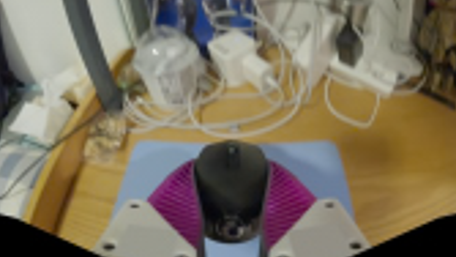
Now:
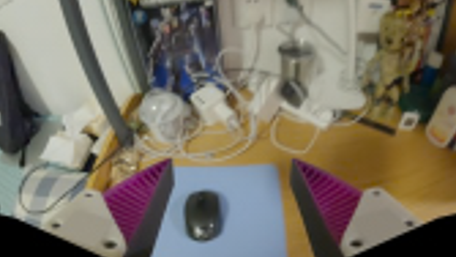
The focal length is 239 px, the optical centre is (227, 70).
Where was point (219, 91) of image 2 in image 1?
[249, 39]
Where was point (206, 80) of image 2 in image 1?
[231, 23]
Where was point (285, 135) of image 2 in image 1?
[341, 101]
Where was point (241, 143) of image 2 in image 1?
[282, 111]
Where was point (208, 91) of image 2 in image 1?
[234, 38]
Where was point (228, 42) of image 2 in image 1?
out of view
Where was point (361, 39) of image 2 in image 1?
out of view
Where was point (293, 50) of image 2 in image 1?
out of view
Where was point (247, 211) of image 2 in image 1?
hidden
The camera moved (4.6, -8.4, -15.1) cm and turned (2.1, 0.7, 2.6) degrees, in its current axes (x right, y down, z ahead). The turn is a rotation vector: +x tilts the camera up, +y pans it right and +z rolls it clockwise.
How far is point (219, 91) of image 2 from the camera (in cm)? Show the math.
In image 1: (249, 39)
Lens distortion: small
Corrected for the turn = (249, 39) rotated by (-2.1, -0.7, -2.6) degrees = (245, 47)
Disparity in y = 47 - 91 = -44 px
Pixels from centre = 47 - 70 = -23 px
Depth = (focal length * move down - pixels from centre * move ahead) / disparity = (239 * (-8.4) - (-23) * (-15.1)) / (-44) = (-2007.6 - 347.3) / (-44) = -2354.9 / (-44) = 53.5 cm
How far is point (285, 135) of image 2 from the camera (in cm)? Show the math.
In image 1: (341, 101)
Lens distortion: too large to triangulate
Estimated depth ≈ 48.9 cm
